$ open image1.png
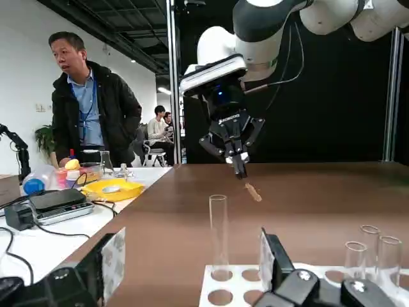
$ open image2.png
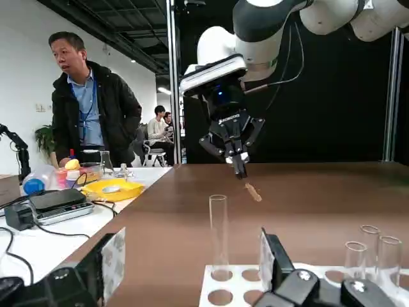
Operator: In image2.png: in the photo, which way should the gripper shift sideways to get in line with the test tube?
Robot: right
